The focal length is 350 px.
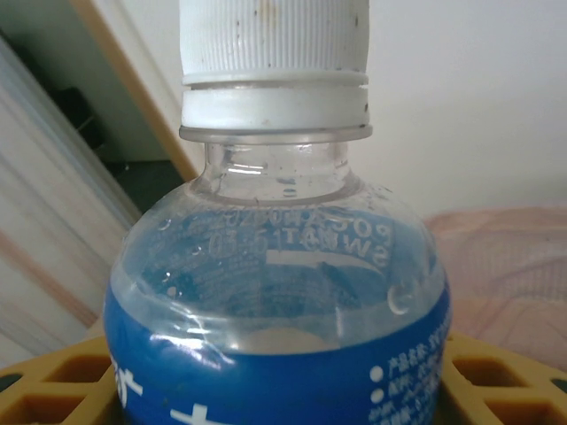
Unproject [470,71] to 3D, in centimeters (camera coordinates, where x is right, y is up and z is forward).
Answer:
(22.5, 16.5, 41.1)

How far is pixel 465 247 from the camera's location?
0.286 metres

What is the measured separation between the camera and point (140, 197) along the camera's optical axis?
300.7cm

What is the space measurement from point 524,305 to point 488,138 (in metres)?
0.238

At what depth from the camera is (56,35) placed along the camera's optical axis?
8.612 ft

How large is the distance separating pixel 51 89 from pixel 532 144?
3.734 m

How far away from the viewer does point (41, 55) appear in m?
2.847

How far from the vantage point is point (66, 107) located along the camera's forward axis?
10.394 feet

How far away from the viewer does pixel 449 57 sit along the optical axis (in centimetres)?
41.1

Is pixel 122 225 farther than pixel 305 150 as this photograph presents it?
Yes

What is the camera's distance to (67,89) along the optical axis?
3.061 meters

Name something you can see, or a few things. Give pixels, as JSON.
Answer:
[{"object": "clear blue-labelled plastic bottle", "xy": [275, 310]}]

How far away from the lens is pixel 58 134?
77.1cm

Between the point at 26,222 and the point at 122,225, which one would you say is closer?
the point at 26,222

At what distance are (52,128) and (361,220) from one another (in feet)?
2.919

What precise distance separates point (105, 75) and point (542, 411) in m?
3.229

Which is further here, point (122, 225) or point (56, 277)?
point (122, 225)

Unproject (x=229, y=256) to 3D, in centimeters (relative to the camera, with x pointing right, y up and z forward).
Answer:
(-0.8, -0.7, 5.5)
